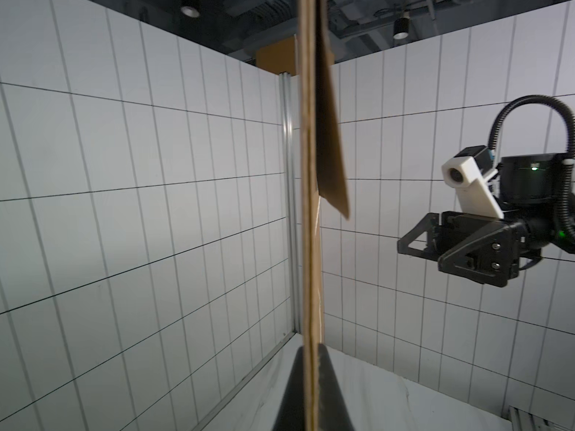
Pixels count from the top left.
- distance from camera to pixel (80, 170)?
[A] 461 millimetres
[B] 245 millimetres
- A
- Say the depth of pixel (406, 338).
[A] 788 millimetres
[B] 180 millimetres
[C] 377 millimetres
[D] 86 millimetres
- A
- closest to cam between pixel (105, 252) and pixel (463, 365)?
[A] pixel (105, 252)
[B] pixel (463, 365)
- A
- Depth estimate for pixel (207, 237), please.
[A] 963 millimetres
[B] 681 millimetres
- B
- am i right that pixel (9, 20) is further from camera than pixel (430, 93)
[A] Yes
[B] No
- B
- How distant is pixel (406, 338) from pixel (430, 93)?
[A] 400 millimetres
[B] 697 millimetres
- B
